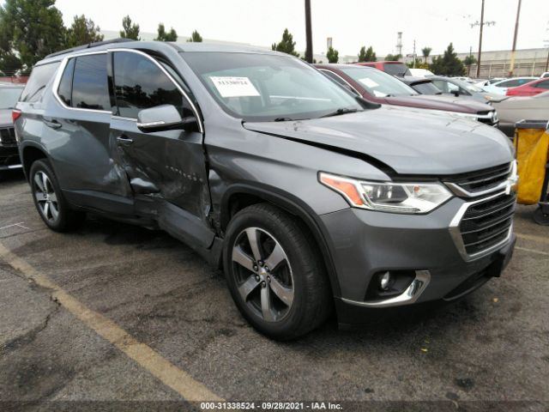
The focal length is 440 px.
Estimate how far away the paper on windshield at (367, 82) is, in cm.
698.8
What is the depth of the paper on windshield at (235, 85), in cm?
299.4
